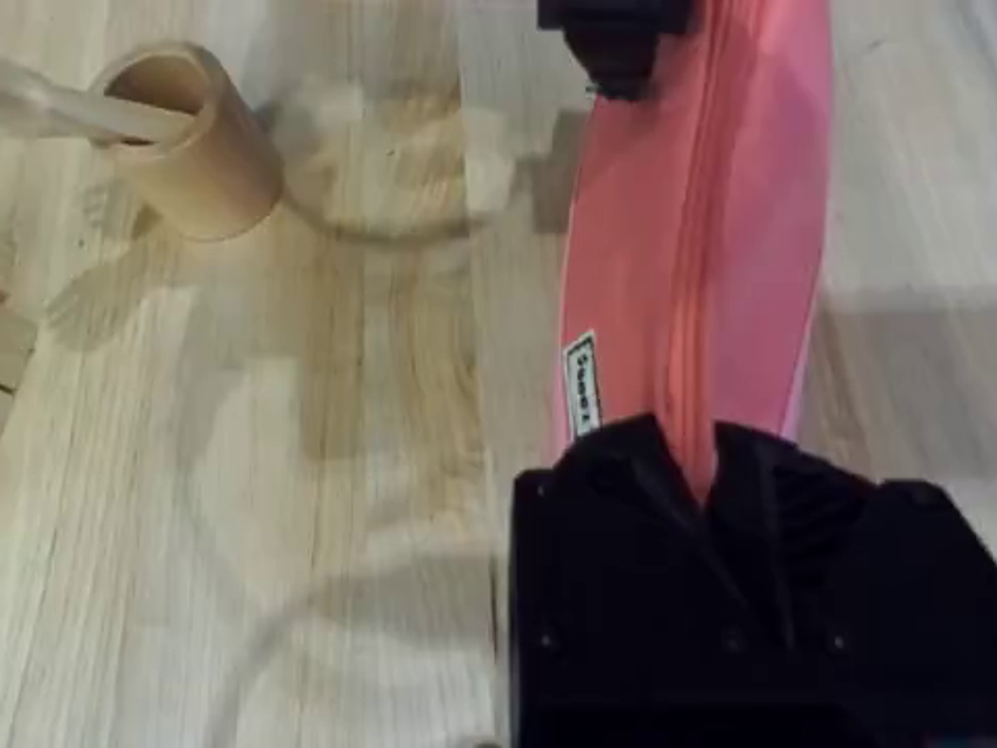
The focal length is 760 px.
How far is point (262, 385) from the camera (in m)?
0.31
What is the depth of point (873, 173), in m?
0.30
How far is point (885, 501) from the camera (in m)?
0.13
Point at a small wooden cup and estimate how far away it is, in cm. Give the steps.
Position in the image: (204, 175)
Opposite edges: (127, 180), (244, 105)
Span in pixels = √((244 - 127)² + (180 - 105)²) = 139 px
Actual span ≈ 5.4 cm
Depth = focal length × actual span / span in pixels = 760 × 5.4 / 139 = 29.5 cm
